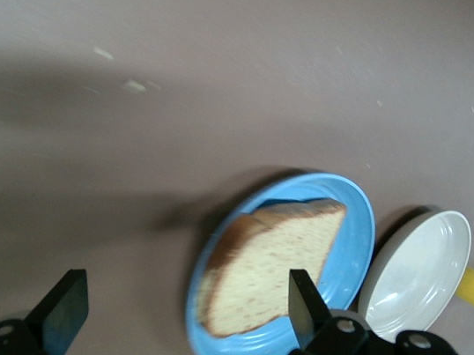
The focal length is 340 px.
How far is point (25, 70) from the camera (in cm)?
17.8
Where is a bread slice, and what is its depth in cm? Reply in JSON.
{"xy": [277, 240], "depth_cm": 25.1}
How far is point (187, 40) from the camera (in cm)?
21.5
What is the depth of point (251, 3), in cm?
22.9
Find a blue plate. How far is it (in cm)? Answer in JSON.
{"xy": [347, 262], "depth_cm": 34.9}
